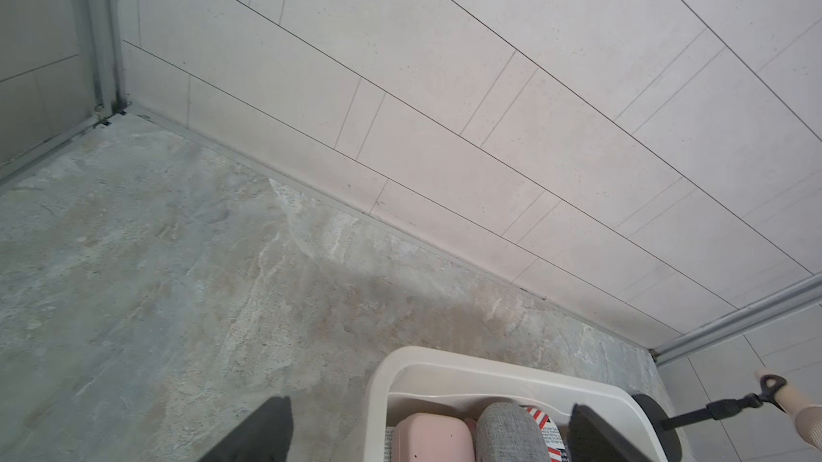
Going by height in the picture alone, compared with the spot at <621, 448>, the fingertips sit higher.
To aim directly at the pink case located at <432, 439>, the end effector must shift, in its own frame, down.
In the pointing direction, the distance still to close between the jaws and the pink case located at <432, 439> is 9.3 cm.
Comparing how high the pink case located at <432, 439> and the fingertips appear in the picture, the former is lower.
